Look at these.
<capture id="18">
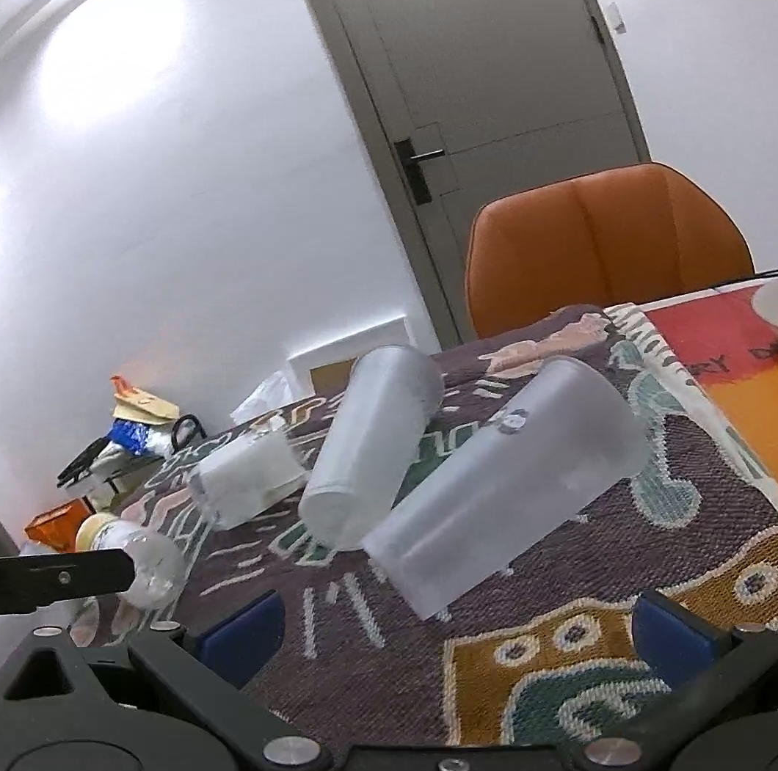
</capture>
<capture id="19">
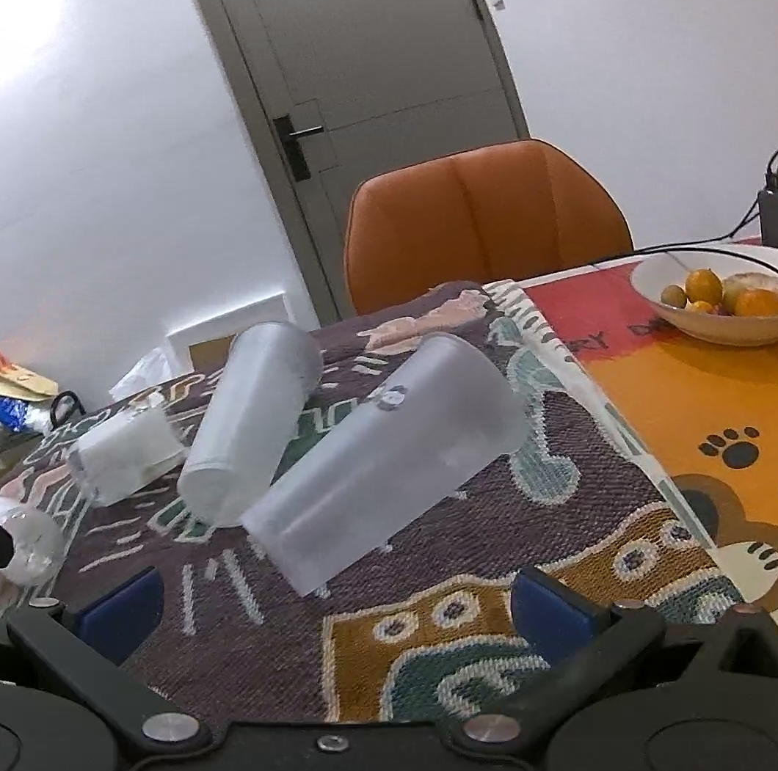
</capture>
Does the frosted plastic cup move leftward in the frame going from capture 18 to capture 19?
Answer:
yes
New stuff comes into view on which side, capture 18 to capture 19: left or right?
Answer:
right
